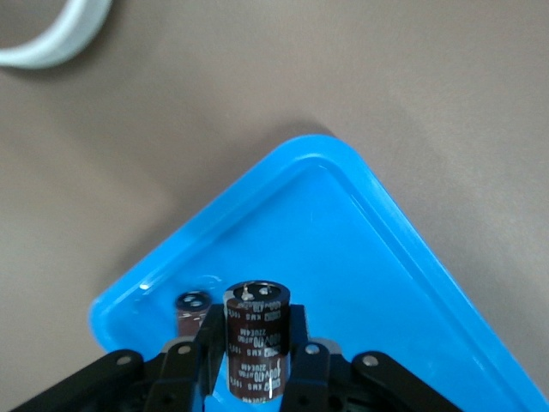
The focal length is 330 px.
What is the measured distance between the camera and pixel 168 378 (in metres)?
0.095

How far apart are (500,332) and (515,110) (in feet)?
0.547

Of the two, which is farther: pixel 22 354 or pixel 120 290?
pixel 22 354

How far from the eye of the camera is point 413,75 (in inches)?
8.25

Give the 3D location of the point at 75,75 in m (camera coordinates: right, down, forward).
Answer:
(-0.148, -0.098, 0.241)

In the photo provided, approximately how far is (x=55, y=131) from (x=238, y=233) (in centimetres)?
16.4

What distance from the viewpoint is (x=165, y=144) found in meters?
0.248

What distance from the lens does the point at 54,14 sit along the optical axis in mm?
230

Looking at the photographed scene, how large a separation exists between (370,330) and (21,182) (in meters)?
0.314

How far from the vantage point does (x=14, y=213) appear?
28.8 centimetres

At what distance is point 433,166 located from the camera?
0.737 ft

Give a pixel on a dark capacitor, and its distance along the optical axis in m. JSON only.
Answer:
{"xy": [195, 312], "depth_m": 0.257}

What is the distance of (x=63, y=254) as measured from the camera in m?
0.294

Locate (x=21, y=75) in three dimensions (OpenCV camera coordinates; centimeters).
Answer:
(-19.1, -10.0, 24.7)

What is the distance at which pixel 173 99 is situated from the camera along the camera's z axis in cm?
23.6

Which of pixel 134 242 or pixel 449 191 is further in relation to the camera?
pixel 134 242

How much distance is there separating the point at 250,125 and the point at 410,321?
0.194 m

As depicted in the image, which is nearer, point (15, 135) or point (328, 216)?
point (328, 216)
